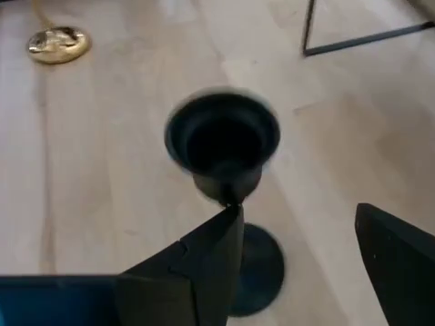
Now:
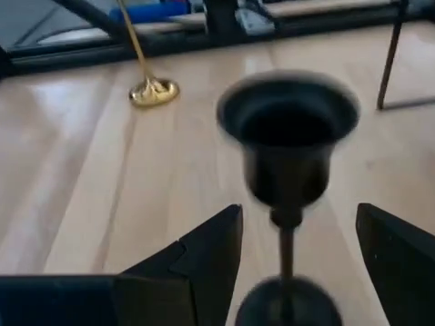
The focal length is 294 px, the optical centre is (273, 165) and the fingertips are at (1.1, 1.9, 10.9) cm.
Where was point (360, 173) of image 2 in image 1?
[290, 123]
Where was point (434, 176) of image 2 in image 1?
[352, 120]
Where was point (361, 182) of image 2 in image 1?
[291, 131]
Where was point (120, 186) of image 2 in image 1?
[48, 160]
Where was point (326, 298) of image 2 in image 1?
[270, 238]
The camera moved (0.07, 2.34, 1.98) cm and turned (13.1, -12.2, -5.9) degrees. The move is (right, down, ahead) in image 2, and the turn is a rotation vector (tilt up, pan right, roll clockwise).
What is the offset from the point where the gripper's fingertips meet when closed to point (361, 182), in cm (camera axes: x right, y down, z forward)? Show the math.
Same point in image 1: (291, 131)
Lens distortion: small
With the camera's turn undone = (291, 131) rotated by (-13.1, 12.2, 5.9) degrees = (356, 204)
Disparity in y = 204 − 182 = 22 px
Pixels from centre = 204 − 165 = 39 px
Depth = (focal length × move down − pixels from centre × move ahead) / disparity = (294 × 2.34 − 39 × 1.98) / 22 = (687.96 − 77.22) / 22 = 610.74 / 22 = 27.8 cm
Right of the camera = (x − centre x) × depth / focal length = (361 − 273) × 27.8 / 294 = 8.3 cm
Down from the camera = (y − centre y) × depth / focal length = (182 − 165) × 27.8 / 294 = 1.6 cm
Offset = (right, down, depth) − fingertips = (8.3, 1.6, 27.8) − (1.1, 1.9, 10.9) = (7.2, -0.3, 16.9) cm
Between the fingers? no
